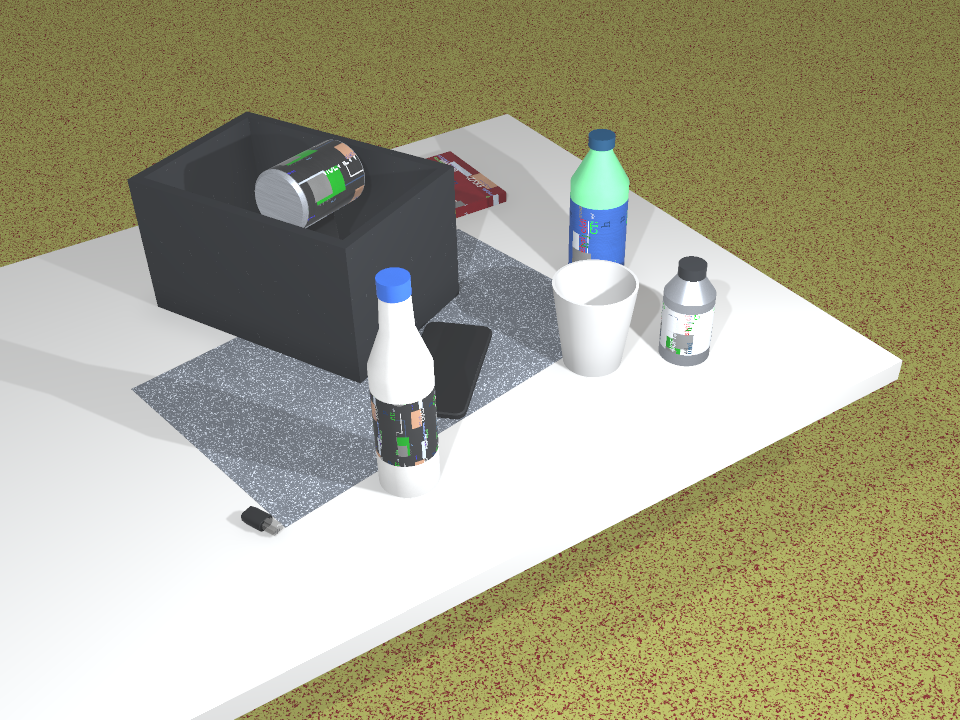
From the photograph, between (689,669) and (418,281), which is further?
(689,669)

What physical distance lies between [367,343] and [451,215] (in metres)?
0.186

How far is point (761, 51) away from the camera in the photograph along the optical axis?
3697mm

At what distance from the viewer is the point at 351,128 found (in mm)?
3307

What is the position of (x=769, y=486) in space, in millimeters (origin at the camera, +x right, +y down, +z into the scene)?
(534, 233, 2058)

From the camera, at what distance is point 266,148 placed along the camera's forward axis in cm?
136.4

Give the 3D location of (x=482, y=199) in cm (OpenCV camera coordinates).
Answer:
(0.3, -21.5, 149.3)

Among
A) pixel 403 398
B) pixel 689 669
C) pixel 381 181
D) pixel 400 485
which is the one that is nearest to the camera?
pixel 403 398

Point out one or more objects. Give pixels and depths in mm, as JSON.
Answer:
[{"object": "cup", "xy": [591, 325], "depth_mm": 1151}]

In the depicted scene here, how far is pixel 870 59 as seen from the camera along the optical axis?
362.1 cm

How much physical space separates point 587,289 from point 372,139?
2147 millimetres

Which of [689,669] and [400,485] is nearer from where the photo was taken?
[400,485]

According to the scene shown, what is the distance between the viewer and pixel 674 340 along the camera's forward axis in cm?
120.1

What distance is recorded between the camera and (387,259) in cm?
117.7

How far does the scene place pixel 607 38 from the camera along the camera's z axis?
3.821 meters

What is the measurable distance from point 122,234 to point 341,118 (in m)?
1.975

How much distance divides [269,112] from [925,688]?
2.502 m

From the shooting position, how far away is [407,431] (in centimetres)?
101.3
